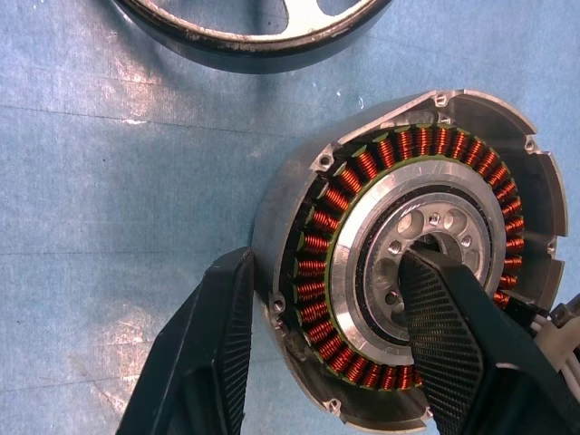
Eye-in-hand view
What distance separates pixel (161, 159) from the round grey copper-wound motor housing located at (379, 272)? They're about 7.0 cm apart.
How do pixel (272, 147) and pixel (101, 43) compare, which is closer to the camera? Pixel (101, 43) is in front.
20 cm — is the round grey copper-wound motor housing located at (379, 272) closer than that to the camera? yes
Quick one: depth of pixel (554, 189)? 10.8 cm.
